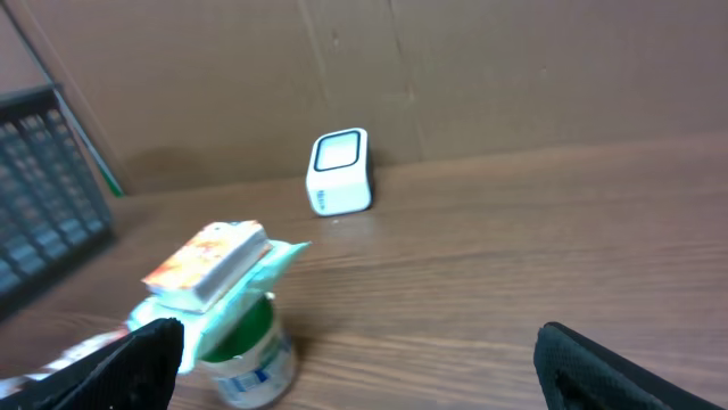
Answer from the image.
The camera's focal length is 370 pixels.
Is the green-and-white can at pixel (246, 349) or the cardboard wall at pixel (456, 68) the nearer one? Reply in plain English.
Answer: The green-and-white can sits closer.
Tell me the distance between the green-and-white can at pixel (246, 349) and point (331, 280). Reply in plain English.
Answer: Just about 15.7 cm.
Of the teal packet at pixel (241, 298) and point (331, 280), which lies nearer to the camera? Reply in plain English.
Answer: That would be the teal packet at pixel (241, 298).
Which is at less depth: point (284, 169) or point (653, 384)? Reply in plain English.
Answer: Should be point (653, 384).
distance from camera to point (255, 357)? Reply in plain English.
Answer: Point (255, 357) sits about 27.0 cm away.
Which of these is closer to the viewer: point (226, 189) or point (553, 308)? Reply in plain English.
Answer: Should be point (553, 308).
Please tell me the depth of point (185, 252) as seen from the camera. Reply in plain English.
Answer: I'd estimate 27.5 cm.
